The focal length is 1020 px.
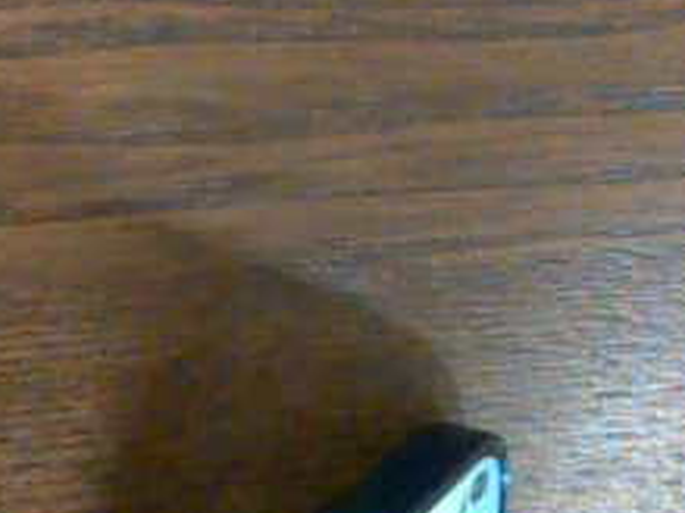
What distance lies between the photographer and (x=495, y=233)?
0.371 ft

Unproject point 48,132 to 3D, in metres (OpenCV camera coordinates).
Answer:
(-0.027, -0.011, 0.092)

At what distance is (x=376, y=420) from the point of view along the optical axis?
0.112 metres

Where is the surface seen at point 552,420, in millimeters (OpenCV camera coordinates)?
(24, 20, 122)

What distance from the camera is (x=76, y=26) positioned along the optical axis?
0.299ft

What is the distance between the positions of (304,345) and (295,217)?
0.014 metres

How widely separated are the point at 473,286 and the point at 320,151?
2.4 centimetres

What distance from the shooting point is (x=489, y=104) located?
0.109 m

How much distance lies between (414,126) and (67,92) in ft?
0.115

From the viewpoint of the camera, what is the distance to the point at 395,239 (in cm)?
10.8

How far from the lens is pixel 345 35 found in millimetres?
101

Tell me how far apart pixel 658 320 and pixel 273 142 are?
53mm

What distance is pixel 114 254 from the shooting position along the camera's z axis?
0.317ft

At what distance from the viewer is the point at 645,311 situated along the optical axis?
0.123m

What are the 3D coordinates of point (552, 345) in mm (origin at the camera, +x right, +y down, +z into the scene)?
(24, 11, 119)

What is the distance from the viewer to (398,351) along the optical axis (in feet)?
0.365
